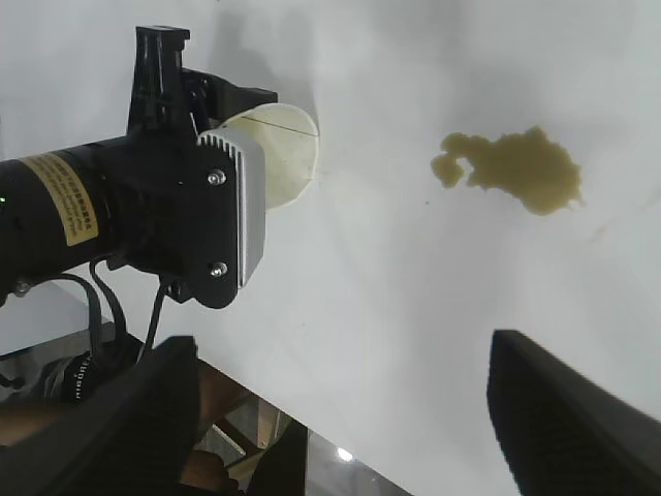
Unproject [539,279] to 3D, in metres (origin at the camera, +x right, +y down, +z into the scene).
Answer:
(0.110, 0.023, 0.284)

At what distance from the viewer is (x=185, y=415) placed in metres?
0.111

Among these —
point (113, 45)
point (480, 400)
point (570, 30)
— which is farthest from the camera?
point (113, 45)

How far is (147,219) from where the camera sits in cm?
22.6

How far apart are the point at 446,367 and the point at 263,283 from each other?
6.13 inches

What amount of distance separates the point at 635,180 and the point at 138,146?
224 millimetres

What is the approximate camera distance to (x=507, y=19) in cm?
26.8

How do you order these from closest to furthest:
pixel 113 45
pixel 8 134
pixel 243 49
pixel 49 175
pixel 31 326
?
1. pixel 49 175
2. pixel 243 49
3. pixel 113 45
4. pixel 8 134
5. pixel 31 326

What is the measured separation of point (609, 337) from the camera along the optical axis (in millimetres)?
268

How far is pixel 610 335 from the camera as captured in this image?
0.876 ft

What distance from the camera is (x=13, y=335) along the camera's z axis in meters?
0.873

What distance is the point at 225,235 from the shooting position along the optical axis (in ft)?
0.724

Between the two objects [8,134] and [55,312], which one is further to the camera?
[55,312]

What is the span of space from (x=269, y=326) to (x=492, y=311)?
7.07 inches

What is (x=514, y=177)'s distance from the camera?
0.926 ft

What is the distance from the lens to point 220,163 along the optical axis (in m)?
0.211

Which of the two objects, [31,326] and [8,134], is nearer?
[8,134]

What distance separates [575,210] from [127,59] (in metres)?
0.399

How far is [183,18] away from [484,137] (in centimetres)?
26.8

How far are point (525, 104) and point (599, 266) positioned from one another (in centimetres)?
8.9

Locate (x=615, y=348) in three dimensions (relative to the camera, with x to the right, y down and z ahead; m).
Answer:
(0.140, 0.056, 0.267)

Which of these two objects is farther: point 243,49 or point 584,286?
point 243,49

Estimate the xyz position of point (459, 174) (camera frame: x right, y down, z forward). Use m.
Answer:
(0.071, -0.036, 0.302)
